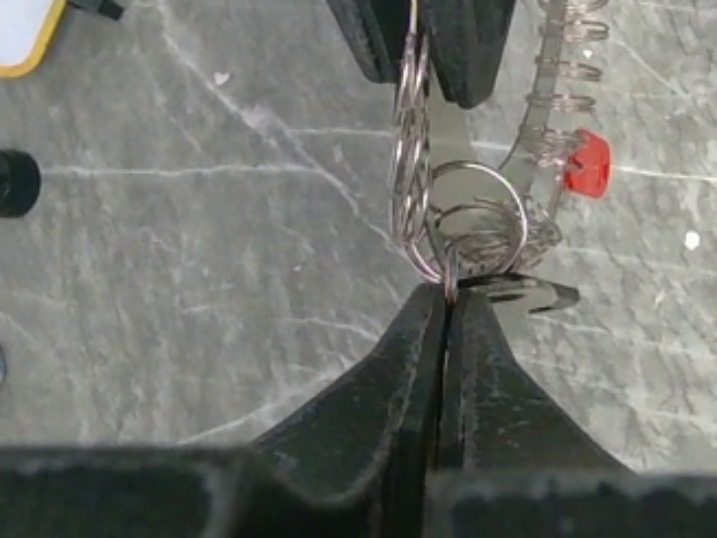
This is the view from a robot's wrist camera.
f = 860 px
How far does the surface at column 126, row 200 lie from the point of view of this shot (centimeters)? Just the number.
50.9

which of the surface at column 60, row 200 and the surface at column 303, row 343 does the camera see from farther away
surface at column 60, row 200

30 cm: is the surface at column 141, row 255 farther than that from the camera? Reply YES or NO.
YES

